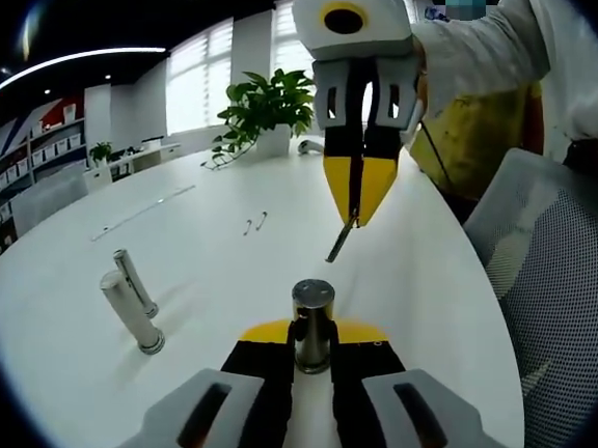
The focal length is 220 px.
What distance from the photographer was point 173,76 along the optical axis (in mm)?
2786

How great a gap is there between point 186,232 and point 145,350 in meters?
0.19

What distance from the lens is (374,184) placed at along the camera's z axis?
13.3 cm

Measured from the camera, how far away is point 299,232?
0.914 feet

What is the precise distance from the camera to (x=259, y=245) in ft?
0.83

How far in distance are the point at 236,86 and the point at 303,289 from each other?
33.43 inches

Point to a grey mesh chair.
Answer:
[559, 284]

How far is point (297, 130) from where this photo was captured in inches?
34.63

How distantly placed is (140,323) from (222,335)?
62 mm

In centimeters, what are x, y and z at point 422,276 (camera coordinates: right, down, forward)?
(12.1, 5.2, 18.9)

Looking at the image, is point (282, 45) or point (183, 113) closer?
point (282, 45)

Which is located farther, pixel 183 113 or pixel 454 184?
pixel 183 113

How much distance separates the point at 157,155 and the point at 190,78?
1429 mm

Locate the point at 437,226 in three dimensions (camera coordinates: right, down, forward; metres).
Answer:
(0.206, 0.004, 0.281)

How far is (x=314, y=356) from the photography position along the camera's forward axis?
109 millimetres

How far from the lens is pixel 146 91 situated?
3.10m

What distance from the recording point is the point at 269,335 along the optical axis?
3.51 inches

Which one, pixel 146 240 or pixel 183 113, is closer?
pixel 146 240
